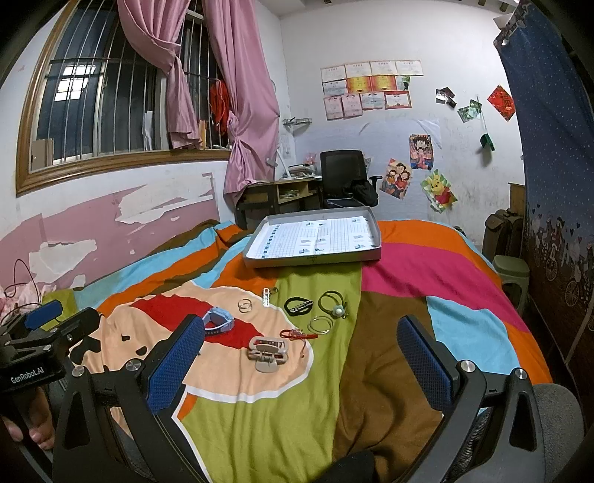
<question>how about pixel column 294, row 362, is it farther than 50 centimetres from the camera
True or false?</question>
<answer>false</answer>
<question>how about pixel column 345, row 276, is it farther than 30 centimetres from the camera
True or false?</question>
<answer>true</answer>
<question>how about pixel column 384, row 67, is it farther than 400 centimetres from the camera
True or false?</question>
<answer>false</answer>
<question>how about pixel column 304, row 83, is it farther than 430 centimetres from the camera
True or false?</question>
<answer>false</answer>
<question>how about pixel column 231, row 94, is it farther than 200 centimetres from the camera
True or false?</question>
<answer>false</answer>
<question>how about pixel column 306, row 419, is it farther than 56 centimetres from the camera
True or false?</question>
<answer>false</answer>
